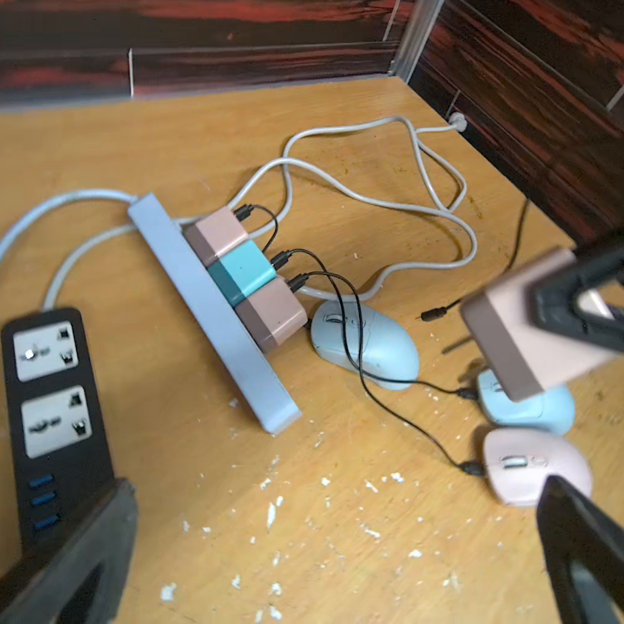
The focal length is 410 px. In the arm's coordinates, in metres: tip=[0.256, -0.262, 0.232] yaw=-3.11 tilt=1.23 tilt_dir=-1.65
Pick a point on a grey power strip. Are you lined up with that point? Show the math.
Grey power strip: pixel (247, 364)
Where the gripper would land if lowered vertically: (222, 600)
Error right in the image ≈ -0.008 m (measured in the arm's xy plane; from this camera angle, the point appears right of the landing spot)
Error up in the image ≈ 0.124 m
Image right, in the arm's axes = (cos(yaw), sin(yaw)) = (cos(-3.11), sin(-3.11)) = (-1.000, -0.032)
Image up, in the arm's axes = (-sin(yaw), cos(yaw)) = (0.032, -1.000)
Move = error right × image right + error up × image up = -0.008 × (-1.000, -0.032) + 0.124 × (0.032, -1.000) = (0.012, -0.124) m
Target = tip + move = (0.256, -0.262) + (0.012, -0.124) = (0.268, -0.386) m
Length of the move = √(0.012² + (-0.124)²) = 0.125 m
Lined up (within 0.02 m)? 0.125 ≥ 0.02, so no
